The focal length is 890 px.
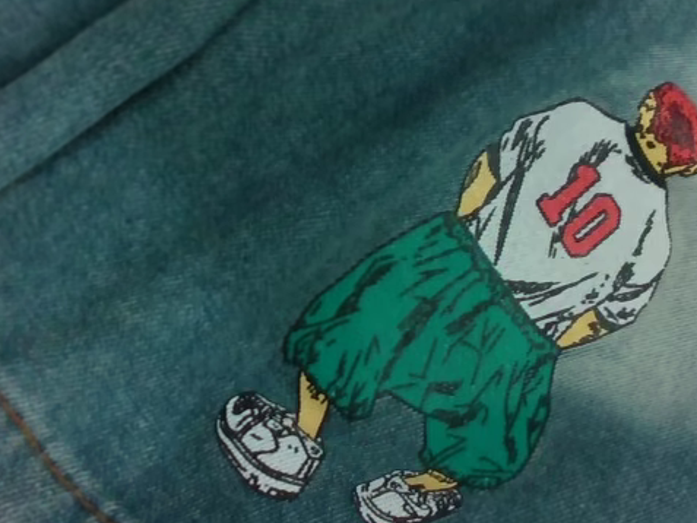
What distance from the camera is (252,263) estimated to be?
189 mm

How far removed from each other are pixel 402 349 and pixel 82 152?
82 millimetres

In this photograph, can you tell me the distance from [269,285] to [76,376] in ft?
0.144

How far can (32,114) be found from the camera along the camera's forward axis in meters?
0.168

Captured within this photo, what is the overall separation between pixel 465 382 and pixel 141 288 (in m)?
0.079

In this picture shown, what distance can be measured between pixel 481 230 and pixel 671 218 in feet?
0.201

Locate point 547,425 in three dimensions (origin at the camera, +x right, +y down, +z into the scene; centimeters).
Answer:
(4.7, 3.9, 21.4)

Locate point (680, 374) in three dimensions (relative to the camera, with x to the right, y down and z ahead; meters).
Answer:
(0.087, 0.030, 0.239)

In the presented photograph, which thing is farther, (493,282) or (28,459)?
(493,282)

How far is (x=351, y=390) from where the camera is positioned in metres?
0.196

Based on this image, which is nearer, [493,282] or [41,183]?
[41,183]

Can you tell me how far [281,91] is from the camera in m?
0.195

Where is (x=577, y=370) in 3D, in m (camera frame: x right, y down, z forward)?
(0.057, 0.027, 0.225)

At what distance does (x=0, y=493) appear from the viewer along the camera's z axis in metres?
0.164

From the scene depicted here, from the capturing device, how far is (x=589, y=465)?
21.4 cm

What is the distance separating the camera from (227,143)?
0.190 metres

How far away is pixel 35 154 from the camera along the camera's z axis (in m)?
0.169

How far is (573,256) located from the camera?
23.0cm

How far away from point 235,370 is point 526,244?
3.21 inches

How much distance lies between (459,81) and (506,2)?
26mm
